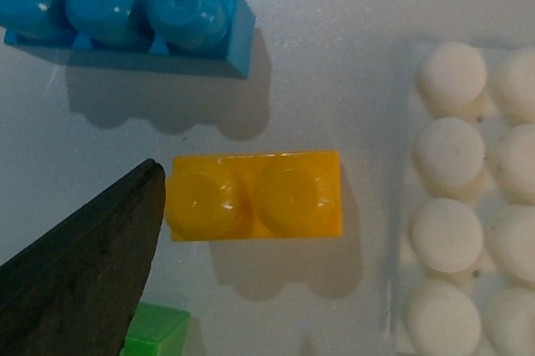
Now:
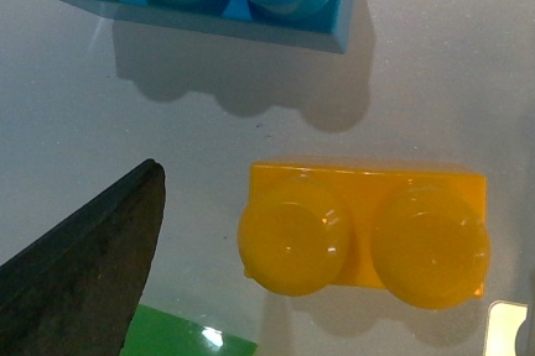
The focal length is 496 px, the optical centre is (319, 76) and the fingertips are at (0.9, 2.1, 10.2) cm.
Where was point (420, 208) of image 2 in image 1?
[285, 168]
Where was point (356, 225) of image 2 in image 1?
[248, 193]
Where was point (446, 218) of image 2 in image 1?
[302, 174]
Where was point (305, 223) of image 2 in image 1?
[206, 186]
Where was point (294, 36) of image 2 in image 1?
[202, 65]
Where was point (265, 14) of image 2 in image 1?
[179, 50]
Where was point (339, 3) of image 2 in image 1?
[232, 38]
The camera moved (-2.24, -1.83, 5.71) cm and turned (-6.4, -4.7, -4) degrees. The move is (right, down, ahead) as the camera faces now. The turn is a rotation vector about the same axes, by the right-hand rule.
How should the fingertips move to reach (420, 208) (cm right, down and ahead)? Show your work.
Match in image 1: (285, 168)
Lens distortion: small
Without the rotation = (285, 168) rotated by (6.4, 4.7, 4) degrees = (322, 110)
Disparity in x = 322 − 420 = -98 px
Pixels from centre = 322 − 319 = 3 px
Depth = (focal length × move right − pixels from centre × move ahead) ÷ disparity = (496 × (-2.24) − 3 × 5.71) ÷ (-98) = (-1111.04 − 17.13) ÷ (-98) = -1128.17 ÷ (-98) = 11.5 cm
Right of the camera = (x − centre x) × depth ÷ focal length = (420 − 319) × 11.5 ÷ 496 = 2.3 cm
Down from the camera = (y − centre y) × depth ÷ focal length = (208 − 76) × 11.5 ÷ 496 = 3.1 cm
Offset = (right, down, depth) − fingertips = (2.3, 3.1, 11.5) − (0.9, 2.1, 10.2) = (1.4, 1.0, 1.3) cm
Would the fingertips close on that exact spot? maybe
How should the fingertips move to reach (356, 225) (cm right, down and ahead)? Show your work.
Match in image 1: (248, 193)
Lens distortion: small
Without the rotation = (248, 193) rotated by (6.4, 4.7, 4) degrees = (284, 131)
Disparity in y = 131 − 225 = -94 px
Pixels from centre = 131 − 76 = 55 px
Depth = (focal length × move down − pixels from centre × move ahead) ÷ disparity = (496 × (-1.83) − 55 × 5.71) ÷ (-94) = (-907.68 − 314.05) ÷ (-94) = -1221.73 ÷ (-94) = 13.0 cm
Right of the camera = (x − centre x) × depth ÷ focal length = (356 − 319) × 13.0 ÷ 496 = 1.0 cm
Down from the camera = (y − centre y) × depth ÷ focal length = (225 − 76) × 13.0 ÷ 496 = 3.9 cm
Offset = (right, down, depth) − fingertips = (1.0, 3.9, 13.0) − (0.9, 2.1, 10.2) = (0.1, 1.8, 2.8) cm
Would the fingertips close on that exact spot? no
